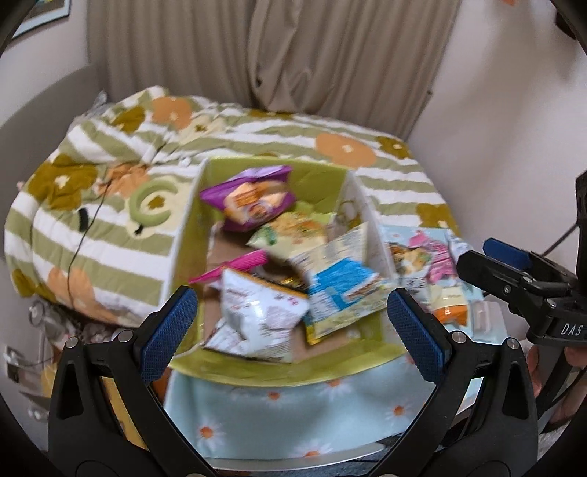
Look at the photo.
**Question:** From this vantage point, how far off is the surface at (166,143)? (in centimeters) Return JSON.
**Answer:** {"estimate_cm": 79.0}

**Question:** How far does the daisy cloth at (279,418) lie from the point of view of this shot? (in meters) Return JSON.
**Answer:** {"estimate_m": 0.220}

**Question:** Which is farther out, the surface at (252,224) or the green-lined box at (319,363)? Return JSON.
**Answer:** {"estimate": "surface at (252,224)"}

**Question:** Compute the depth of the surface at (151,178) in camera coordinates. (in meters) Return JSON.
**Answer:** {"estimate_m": 0.696}

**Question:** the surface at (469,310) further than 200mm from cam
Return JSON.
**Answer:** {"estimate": true}

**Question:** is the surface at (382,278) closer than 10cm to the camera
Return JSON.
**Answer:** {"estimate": false}

